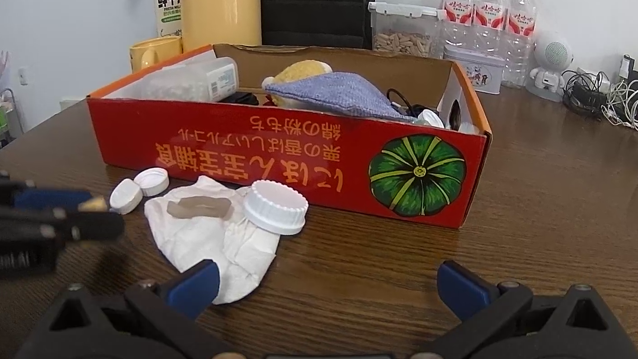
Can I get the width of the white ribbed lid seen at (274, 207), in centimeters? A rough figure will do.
4 cm
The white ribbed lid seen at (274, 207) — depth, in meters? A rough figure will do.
0.19 m
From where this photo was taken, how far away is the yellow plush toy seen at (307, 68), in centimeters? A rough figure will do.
29 cm
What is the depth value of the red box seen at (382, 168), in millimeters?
203 mm
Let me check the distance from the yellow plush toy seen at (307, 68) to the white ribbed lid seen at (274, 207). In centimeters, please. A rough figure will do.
15 cm
